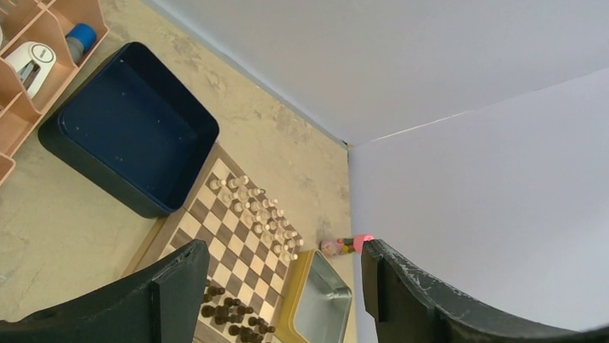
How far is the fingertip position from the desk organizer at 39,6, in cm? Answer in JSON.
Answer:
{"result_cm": 41.1}
